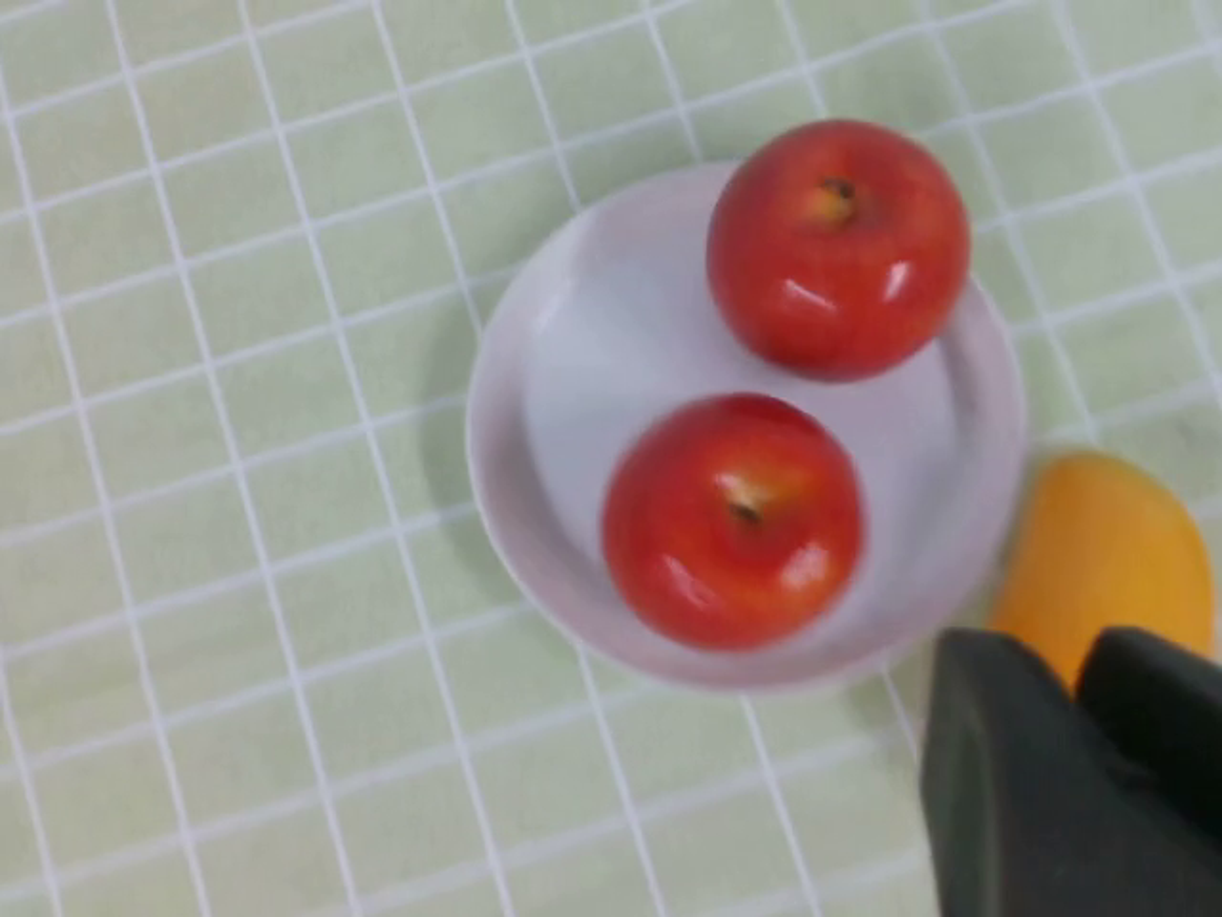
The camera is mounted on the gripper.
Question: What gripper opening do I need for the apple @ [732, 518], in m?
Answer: around 0.077 m

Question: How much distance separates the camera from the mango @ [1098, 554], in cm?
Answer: around 33.9 cm

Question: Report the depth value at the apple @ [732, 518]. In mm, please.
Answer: around 331 mm

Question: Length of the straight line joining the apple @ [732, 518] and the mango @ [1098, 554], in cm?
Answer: around 10.9 cm

